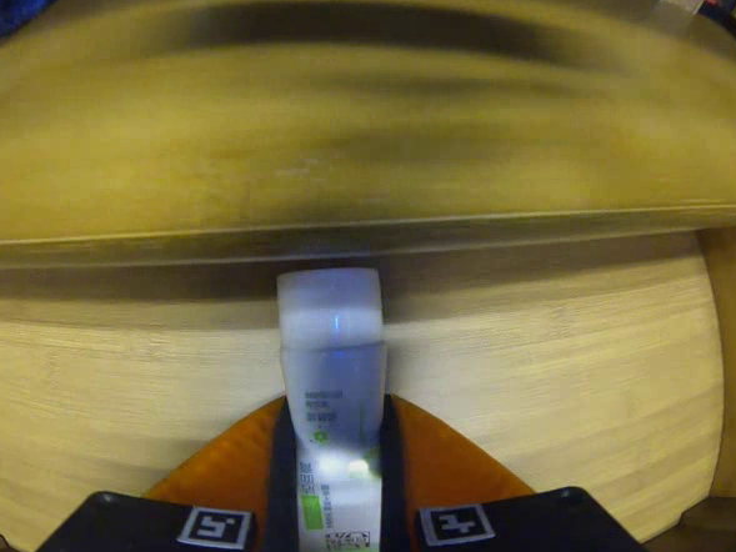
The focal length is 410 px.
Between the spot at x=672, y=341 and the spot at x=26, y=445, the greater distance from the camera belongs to the spot at x=672, y=341.
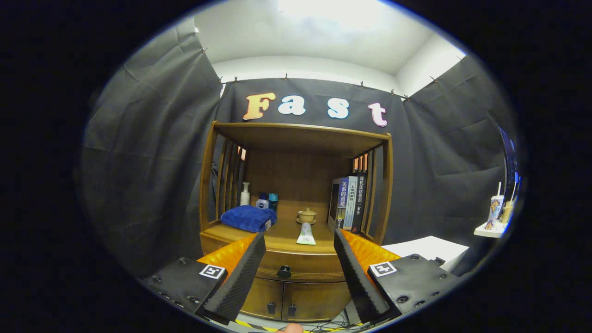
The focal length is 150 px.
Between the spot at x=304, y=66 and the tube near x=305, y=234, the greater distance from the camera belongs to the spot at x=304, y=66.
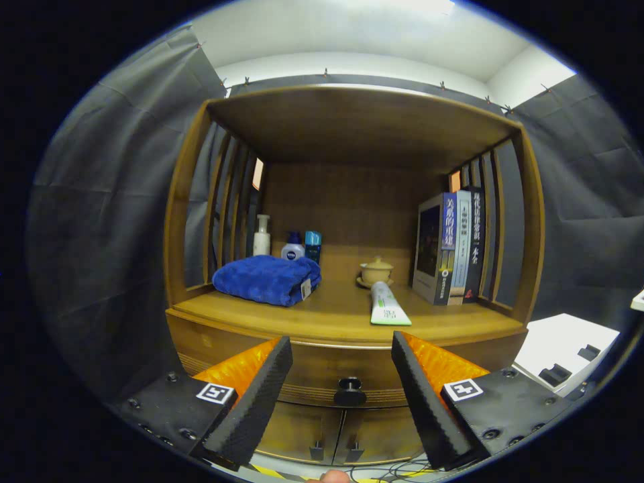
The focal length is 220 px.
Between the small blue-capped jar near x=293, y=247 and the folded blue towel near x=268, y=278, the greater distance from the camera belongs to the small blue-capped jar.
